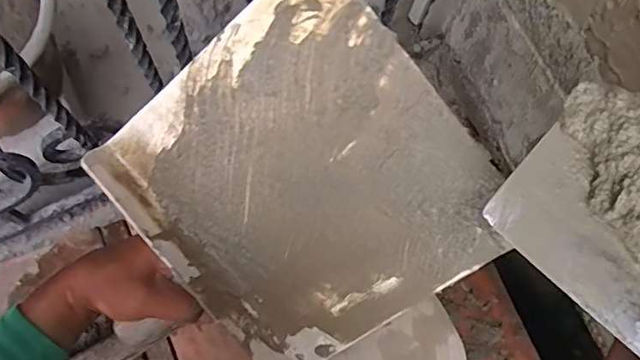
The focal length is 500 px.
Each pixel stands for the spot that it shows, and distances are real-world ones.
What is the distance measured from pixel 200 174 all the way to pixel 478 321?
613 mm

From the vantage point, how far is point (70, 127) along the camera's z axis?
43.3 cm

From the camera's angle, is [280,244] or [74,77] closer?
[280,244]

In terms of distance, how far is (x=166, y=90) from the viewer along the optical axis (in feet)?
1.223

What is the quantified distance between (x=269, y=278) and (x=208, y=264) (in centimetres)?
5.0

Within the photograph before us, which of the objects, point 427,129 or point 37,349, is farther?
point 37,349

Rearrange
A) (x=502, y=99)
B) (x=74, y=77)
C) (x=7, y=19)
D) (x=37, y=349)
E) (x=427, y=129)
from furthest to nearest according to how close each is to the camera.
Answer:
(x=74, y=77)
(x=502, y=99)
(x=7, y=19)
(x=37, y=349)
(x=427, y=129)

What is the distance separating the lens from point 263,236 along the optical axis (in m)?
0.394

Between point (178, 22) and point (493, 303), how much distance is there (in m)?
0.687

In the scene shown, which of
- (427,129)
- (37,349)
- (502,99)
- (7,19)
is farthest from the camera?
(502,99)

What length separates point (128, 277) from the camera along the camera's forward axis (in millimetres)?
386

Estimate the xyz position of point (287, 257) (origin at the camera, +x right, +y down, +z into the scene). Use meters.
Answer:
(-0.026, 0.061, 0.395)

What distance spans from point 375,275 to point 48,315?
0.256 m

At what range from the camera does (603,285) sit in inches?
11.15

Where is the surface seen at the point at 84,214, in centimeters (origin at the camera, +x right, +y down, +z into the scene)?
(-29.6, 4.4, 62.1)

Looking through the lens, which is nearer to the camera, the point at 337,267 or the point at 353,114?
the point at 353,114

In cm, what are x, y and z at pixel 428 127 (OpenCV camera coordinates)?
(7.4, -3.6, 34.3)

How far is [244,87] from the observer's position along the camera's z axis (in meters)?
0.361

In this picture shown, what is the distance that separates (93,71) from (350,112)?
0.609 metres

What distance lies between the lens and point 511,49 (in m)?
0.569

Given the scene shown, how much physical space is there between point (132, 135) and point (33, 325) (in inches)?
6.50

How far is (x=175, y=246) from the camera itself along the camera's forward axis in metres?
0.383

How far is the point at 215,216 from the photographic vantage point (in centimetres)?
39.7
